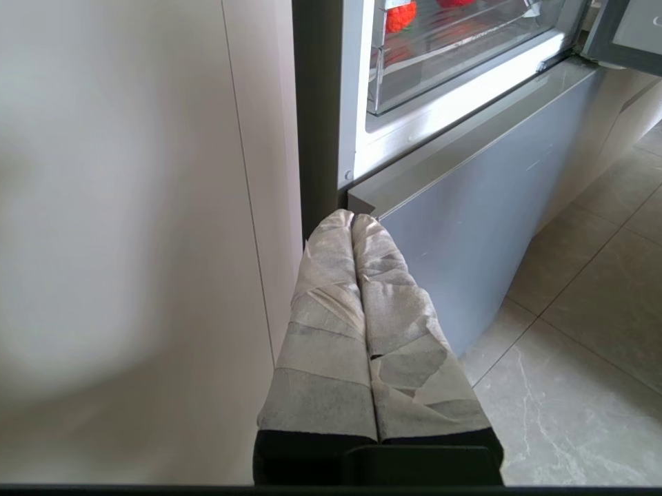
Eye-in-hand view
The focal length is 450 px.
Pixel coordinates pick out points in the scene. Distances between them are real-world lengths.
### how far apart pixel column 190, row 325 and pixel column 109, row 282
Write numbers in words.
thirteen centimetres

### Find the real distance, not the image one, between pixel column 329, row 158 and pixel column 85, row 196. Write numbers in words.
twenty-five centimetres

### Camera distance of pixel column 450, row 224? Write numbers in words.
sixty-five centimetres

